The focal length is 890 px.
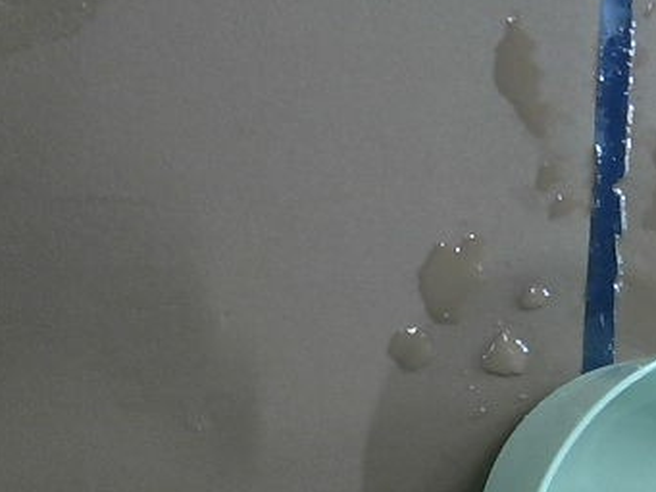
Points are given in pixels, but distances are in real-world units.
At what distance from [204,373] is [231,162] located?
0.174 feet

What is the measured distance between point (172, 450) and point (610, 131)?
15.0 centimetres

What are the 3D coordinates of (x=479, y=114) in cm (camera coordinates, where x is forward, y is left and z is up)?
(24.4, -4.1, 3.6)

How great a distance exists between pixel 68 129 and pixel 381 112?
0.078 m

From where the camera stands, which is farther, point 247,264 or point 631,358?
point 631,358

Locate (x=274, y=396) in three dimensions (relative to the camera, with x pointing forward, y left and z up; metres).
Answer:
(0.228, 0.014, -0.039)

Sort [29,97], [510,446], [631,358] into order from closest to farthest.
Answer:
[29,97] < [510,446] < [631,358]

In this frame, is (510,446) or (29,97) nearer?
(29,97)

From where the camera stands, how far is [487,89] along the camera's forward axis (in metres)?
0.245

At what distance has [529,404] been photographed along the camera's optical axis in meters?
0.248

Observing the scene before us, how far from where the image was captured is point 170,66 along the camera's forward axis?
0.221m

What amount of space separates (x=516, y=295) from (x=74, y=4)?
13.5 centimetres

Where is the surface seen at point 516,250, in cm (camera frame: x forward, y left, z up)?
(24.7, -5.2, -0.1)

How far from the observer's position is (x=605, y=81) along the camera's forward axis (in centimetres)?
25.5

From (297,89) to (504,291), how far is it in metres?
0.078

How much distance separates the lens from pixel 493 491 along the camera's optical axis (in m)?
0.229

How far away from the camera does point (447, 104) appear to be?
0.793ft

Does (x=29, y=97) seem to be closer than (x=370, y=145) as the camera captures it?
Yes

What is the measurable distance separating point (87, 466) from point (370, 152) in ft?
0.347

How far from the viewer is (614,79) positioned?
0.256 meters

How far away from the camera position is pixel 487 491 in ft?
0.768

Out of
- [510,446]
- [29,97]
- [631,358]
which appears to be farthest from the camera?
[631,358]

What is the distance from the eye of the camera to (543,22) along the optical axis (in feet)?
0.820
